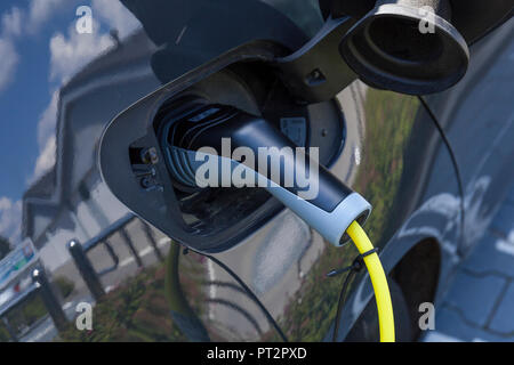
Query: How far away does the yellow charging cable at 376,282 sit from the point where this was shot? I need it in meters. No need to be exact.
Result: About 0.78 m.
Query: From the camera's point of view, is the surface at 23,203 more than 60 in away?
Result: No.
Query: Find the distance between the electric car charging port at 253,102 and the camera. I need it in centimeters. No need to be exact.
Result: About 85 cm.
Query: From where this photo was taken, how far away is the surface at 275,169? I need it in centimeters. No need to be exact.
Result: About 76 cm.
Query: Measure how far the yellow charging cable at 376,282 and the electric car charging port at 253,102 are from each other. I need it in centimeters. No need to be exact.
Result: About 21 cm.
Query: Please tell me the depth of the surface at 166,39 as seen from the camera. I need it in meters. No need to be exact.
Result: About 0.74 m.
